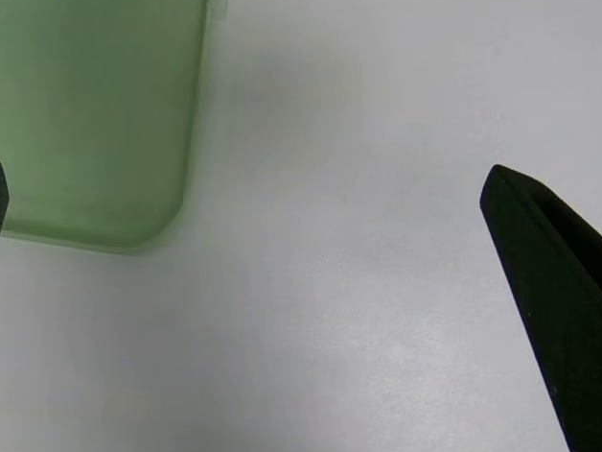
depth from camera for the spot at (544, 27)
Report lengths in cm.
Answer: 28.3
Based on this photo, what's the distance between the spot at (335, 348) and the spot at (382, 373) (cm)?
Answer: 2.3
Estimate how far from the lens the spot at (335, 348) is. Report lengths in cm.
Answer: 29.2
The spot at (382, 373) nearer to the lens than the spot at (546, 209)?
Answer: no
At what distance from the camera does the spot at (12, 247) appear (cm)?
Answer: 28.4
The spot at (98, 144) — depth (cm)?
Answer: 28.0
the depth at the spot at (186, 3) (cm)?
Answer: 27.5
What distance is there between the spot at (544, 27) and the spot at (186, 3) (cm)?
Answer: 15.4
